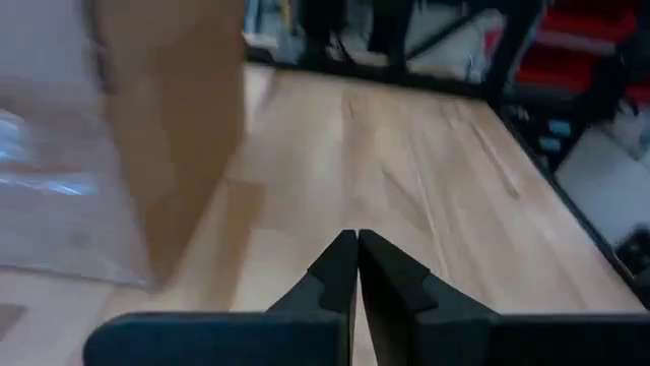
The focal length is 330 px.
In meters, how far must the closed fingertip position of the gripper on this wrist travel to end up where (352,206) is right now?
0.27

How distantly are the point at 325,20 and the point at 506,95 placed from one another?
0.39 meters

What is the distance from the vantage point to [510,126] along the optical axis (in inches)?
24.52

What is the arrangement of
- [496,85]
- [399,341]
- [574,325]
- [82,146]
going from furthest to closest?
[496,85]
[82,146]
[399,341]
[574,325]

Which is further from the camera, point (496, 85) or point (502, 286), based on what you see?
point (496, 85)

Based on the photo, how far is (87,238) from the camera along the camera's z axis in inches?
8.74

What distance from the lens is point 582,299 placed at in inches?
12.47

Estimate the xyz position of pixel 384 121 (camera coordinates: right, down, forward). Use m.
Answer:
(0.098, -0.113, 0.569)

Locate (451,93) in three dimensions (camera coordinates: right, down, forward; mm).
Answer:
(262, -199, 693)

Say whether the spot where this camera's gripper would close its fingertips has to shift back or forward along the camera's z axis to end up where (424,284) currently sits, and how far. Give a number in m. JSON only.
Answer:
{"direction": "back", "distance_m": 0.041}

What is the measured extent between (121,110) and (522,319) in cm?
19.9

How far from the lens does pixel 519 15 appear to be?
23.04 inches

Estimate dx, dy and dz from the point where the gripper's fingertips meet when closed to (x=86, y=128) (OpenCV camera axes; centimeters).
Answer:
(-13.7, -5.0, 6.2)

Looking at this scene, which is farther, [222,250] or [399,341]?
[222,250]

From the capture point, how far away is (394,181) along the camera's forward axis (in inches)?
16.97

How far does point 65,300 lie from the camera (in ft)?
0.79

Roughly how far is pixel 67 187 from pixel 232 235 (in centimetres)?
14.4

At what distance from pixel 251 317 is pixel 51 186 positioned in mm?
226

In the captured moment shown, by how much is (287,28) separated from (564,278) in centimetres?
58.2

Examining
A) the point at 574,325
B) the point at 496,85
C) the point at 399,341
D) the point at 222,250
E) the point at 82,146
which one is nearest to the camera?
the point at 574,325

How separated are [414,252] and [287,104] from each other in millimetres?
348

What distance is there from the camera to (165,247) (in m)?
0.25

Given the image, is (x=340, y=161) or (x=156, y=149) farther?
(x=340, y=161)

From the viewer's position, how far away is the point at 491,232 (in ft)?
1.24

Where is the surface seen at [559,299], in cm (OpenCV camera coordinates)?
(22.3, 10.8, 31.3)

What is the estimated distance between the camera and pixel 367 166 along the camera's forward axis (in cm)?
45.0

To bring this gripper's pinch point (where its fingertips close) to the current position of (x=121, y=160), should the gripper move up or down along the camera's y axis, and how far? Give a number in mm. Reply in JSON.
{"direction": "up", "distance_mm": 34}
